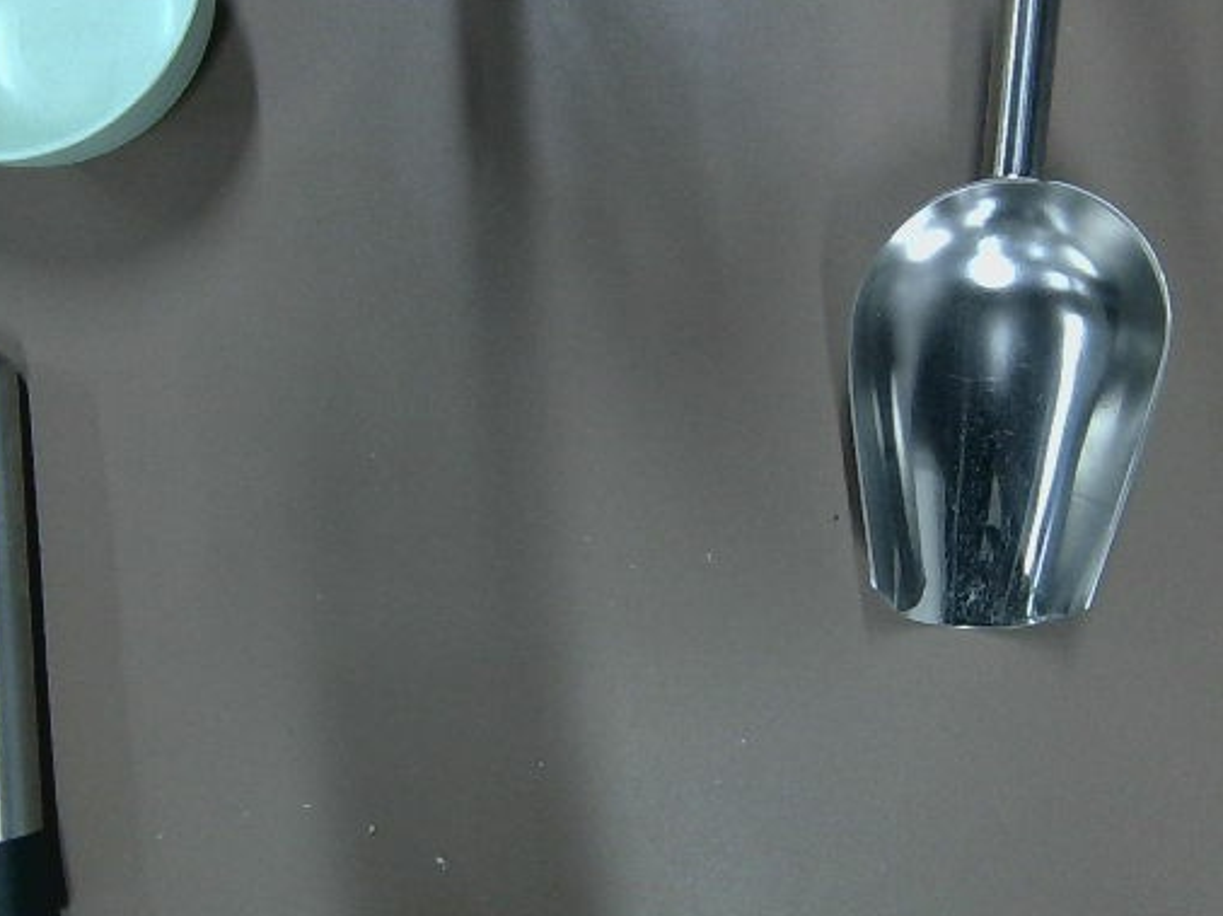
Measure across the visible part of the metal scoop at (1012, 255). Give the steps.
Physical span: about 8.1 cm
Edge pixels: (904, 223), (1166, 301)
Apparent span = sqrt((1166 - 904)^2 + (301 - 223)^2) = 273 px
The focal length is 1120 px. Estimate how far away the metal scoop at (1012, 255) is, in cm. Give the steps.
Depth = focal length * physical span / apparent span = 1120 * 8.1 / 273 = 33.2 cm
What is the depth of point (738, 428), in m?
0.390
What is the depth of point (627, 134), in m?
0.402
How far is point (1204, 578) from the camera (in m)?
0.371
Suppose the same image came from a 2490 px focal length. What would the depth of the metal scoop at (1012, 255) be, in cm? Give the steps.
Depth = focal length * physical span / apparent span = 2490 * 8.1 / 273 = 73.9 cm
